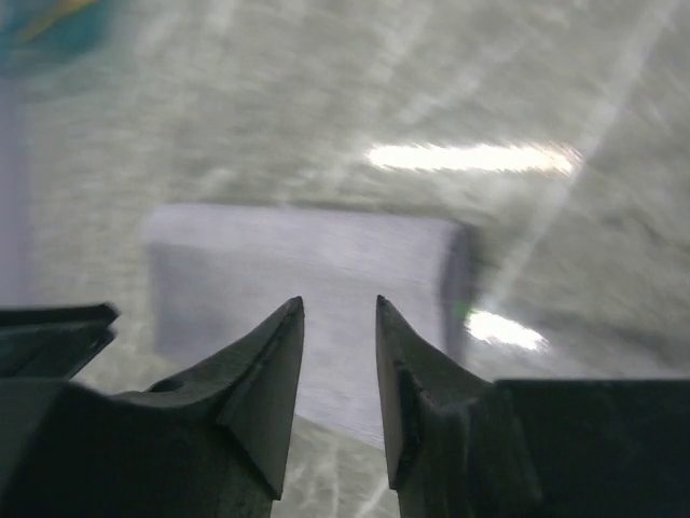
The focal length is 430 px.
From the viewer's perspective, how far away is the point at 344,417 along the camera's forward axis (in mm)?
248

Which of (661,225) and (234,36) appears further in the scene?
(234,36)

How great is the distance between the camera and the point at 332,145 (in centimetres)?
24.3

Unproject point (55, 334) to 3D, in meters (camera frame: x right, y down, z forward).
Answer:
(-0.169, 0.044, 0.238)

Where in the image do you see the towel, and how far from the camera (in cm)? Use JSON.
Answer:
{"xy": [313, 259], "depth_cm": 25.0}

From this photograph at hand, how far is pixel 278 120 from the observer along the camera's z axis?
268mm

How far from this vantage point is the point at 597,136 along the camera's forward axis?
0.162 meters

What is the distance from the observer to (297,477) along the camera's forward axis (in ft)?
0.954

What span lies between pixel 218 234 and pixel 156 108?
0.136 metres

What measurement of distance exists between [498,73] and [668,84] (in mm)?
62

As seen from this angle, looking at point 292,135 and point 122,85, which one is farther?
point 122,85

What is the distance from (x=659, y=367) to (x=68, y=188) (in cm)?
57.9

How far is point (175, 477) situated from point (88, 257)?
512mm

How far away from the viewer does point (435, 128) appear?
0.203 meters

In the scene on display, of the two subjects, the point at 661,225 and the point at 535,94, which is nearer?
the point at 661,225

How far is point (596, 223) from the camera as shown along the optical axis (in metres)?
0.165

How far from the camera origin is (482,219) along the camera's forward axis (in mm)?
193

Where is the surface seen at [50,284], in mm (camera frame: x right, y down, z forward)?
(-412, 37, 570)
